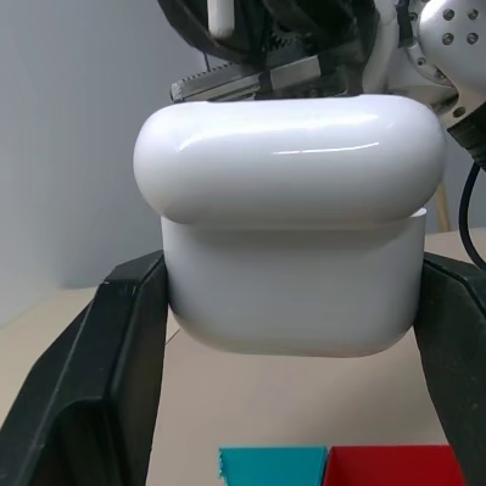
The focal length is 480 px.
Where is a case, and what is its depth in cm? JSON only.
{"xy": [290, 241], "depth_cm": 8.5}
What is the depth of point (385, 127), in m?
0.071
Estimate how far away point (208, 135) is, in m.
0.073
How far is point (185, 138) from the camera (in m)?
0.073
